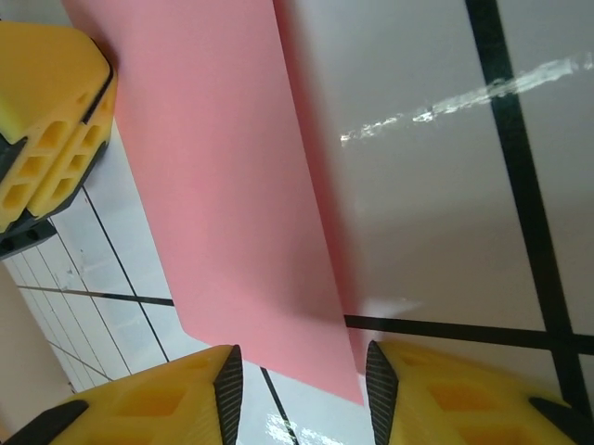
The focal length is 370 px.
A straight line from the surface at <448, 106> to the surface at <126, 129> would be 12 centimeters long.
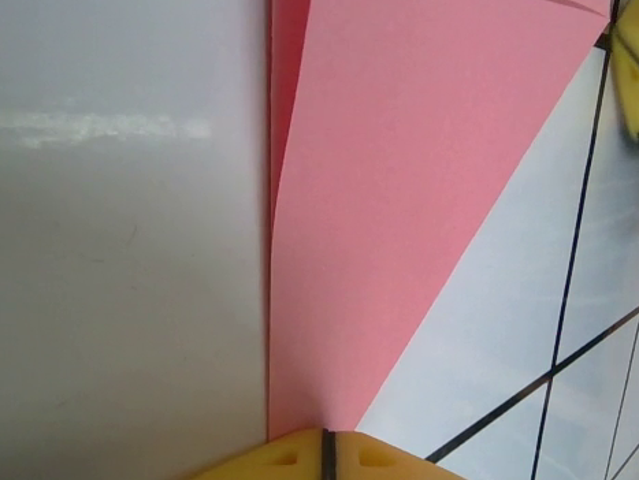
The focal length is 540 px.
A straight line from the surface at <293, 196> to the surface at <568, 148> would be 10 centimeters long.
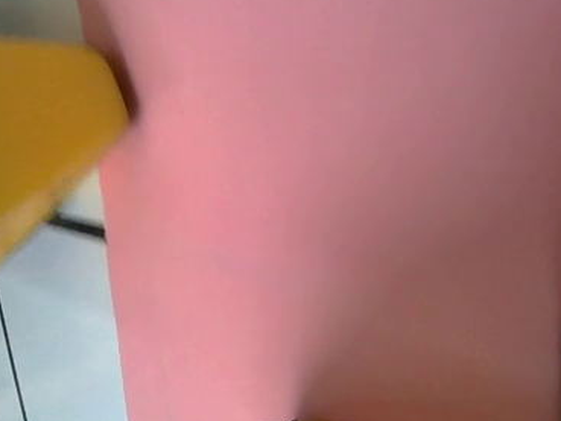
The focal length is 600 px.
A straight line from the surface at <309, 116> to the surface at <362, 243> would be 2 centimeters long.
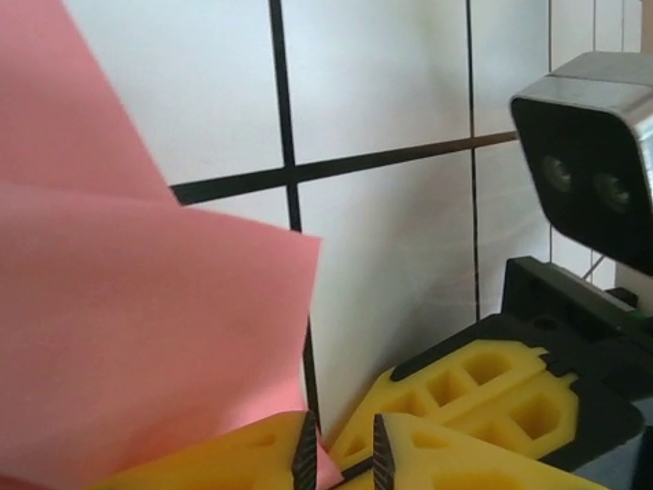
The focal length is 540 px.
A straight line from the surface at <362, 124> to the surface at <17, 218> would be 9 centimeters long.
